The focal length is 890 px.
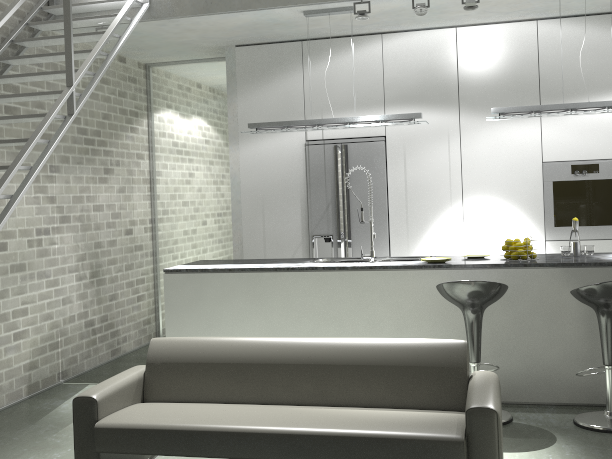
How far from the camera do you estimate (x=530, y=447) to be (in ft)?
17.3

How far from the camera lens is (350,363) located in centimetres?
480

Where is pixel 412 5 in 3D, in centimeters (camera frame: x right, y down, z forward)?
(81, -170, 675)

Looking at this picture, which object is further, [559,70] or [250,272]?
[559,70]

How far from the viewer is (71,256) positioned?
25.1 ft

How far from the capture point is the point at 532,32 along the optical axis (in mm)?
8005

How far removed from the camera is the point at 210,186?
369 inches

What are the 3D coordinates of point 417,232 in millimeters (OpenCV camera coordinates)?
(1023, 25, 8289)

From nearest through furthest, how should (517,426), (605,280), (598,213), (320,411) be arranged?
(320,411), (517,426), (605,280), (598,213)

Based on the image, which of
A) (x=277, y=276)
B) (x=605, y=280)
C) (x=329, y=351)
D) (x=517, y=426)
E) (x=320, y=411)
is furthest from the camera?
(x=277, y=276)

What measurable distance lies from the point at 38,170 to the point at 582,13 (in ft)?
16.5

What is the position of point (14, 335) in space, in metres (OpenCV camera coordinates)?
(-2.24, 0.82, 6.70)

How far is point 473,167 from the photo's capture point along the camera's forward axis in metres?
8.16

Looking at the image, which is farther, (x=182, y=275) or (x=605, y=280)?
(x=182, y=275)

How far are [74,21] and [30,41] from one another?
394mm

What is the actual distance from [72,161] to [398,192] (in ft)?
9.81

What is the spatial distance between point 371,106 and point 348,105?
0.22 meters

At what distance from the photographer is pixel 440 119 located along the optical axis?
8.20m

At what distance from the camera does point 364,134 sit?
835 centimetres

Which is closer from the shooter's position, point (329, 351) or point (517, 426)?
point (329, 351)

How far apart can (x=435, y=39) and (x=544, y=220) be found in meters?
1.91

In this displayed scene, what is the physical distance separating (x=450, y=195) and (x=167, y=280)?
2.86 m

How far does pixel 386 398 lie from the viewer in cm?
472
